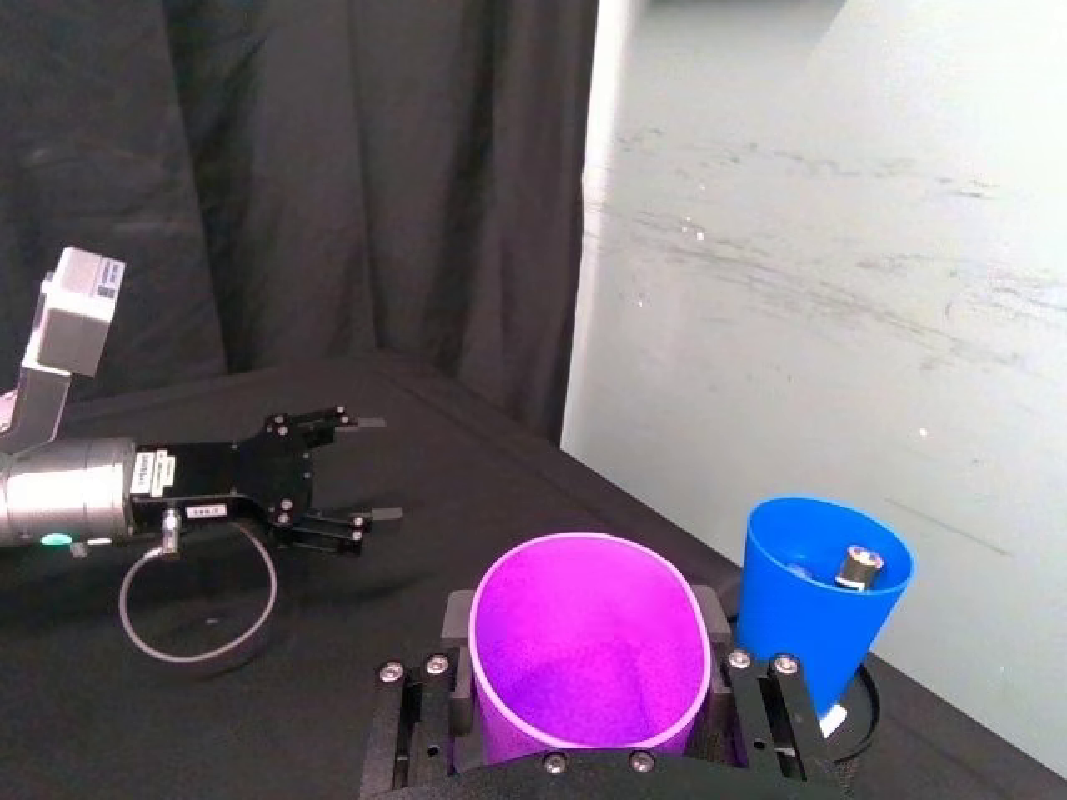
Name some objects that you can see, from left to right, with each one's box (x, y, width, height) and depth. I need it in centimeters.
black curtain: [0, 0, 595, 437], 75.7 cm
blue cup: [737, 498, 177, 219], 24.5 cm

